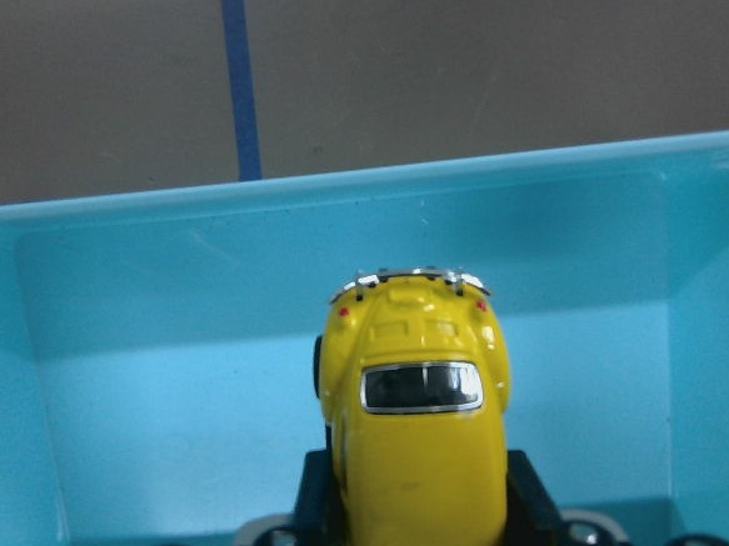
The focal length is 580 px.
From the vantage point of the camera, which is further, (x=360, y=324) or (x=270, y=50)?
(x=270, y=50)

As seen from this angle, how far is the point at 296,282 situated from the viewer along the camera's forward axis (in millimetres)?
267

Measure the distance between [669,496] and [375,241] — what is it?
0.617 ft

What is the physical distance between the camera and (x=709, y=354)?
23.9cm

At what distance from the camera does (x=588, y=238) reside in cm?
26.1

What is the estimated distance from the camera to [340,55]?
0.839ft

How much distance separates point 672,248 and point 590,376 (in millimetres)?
69

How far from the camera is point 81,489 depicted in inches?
11.45

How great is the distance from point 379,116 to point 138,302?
0.141 m

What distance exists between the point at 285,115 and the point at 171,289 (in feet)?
0.314

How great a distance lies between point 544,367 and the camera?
0.887 feet

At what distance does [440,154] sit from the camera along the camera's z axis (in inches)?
10.16

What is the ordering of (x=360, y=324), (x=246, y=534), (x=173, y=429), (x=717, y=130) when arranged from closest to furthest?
(x=246, y=534), (x=360, y=324), (x=717, y=130), (x=173, y=429)

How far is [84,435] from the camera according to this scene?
0.939 ft

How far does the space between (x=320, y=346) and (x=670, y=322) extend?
0.609 ft

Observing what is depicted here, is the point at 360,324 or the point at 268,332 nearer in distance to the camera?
the point at 360,324

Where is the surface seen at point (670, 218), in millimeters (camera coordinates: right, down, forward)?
(136, -25, 257)

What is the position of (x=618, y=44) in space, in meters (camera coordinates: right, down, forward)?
(0.109, -0.099, 0.249)

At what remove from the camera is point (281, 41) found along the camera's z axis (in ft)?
0.841

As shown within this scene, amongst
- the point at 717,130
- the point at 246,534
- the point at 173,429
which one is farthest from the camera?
the point at 173,429

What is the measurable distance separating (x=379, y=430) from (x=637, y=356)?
18.7 centimetres

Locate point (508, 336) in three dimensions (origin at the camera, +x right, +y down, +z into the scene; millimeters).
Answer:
(66, 30, 268)

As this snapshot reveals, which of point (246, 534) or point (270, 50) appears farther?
point (270, 50)
